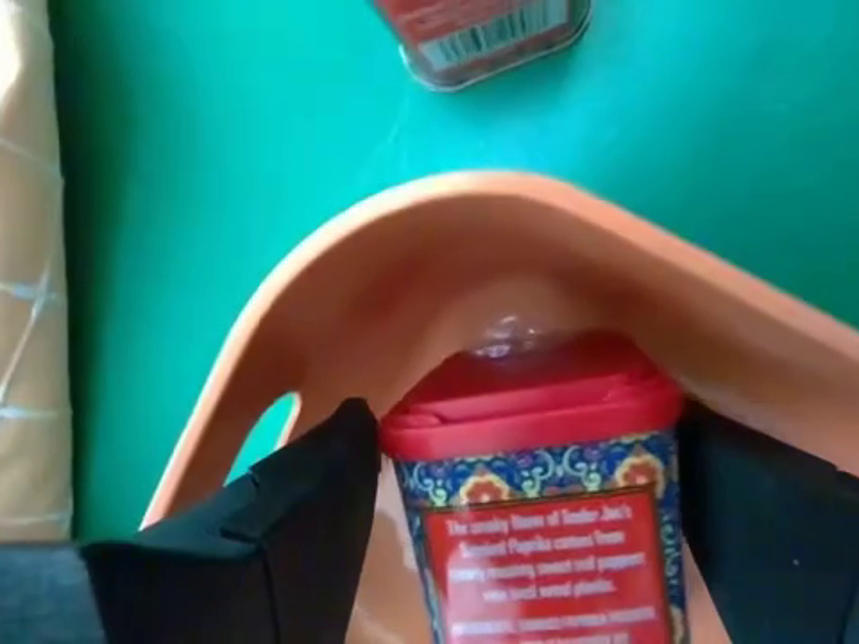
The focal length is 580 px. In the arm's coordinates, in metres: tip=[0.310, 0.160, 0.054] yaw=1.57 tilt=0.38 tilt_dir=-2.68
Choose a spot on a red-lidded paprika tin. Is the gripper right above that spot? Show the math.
Red-lidded paprika tin: at (534, 510)
Going straight down, the gripper lands at: (518, 429)
Offset right in the picture ≈ 0.005 m
Offset up in the picture ≈ -0.007 m
Picture right, in the arm's axes = (cos(yaw), sin(yaw)) = (cos(1.57), sin(1.57)) = (0.001, 1.000)
Picture up, in the arm's axes = (-sin(yaw), cos(yaw)) = (-1.000, 0.001)
Move = offset right × picture right + offset up × picture up = 0.005 × (0.001, 1.000) + (-0.007) × (-1.000, 0.001) = (0.007, 0.005) m
Goal = tip + move = (0.310, 0.160) + (0.007, 0.005) = (0.317, 0.165) m
Distance to move = √(0.007² + 0.005²) = 0.009 m
Lined up (within 0.02 m)? 0.009 < 0.02, so yes
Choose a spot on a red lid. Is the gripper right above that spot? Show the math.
Red lid: at (532, 408)
Going straight down, the gripper lands at: (518, 429)
Offset right in the picture ≈ 0.005 m
Offset up in the picture ≈ 0.008 m
Picture right, in the arm's axes = (cos(yaw), sin(yaw)) = (cos(1.57), sin(1.57)) = (0.001, 1.000)
Picture up, in the arm's axes = (-sin(yaw), cos(yaw)) = (-1.000, 0.001)
Move = offset right × picture right + offset up × picture up = 0.005 × (0.001, 1.000) + 0.008 × (-1.000, 0.001) = (-0.008, 0.005) m
Goal = tip + move = (0.310, 0.160) + (-0.008, 0.005) = (0.302, 0.165) m
Distance to move = √((-0.008)² + 0.005²) = 0.009 m
Lined up (within 0.02 m)? 0.009 < 0.02, so yes
